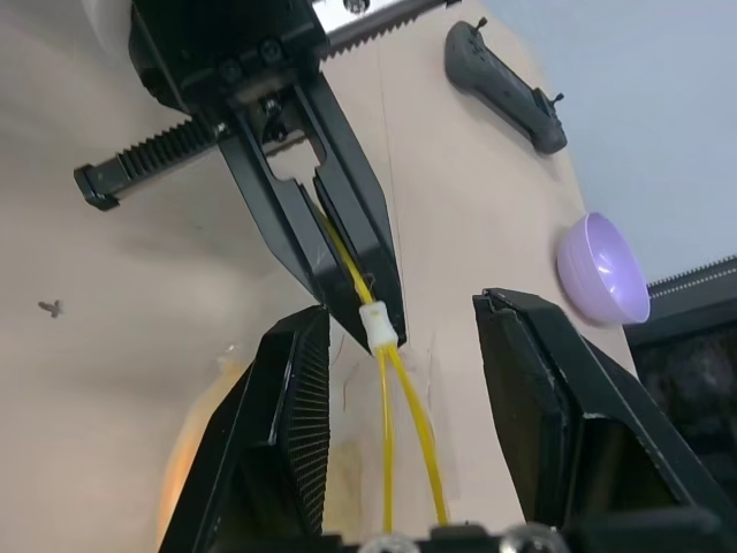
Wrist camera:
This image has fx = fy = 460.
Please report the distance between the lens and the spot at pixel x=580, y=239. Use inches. about 18.1 in
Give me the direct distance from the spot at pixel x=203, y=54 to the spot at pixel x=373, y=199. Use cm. about 5.5 cm
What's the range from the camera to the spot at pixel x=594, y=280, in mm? about 439 mm
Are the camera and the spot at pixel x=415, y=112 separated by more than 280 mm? yes
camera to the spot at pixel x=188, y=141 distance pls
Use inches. about 5.2 in
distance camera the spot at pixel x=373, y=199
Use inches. about 4.9 in
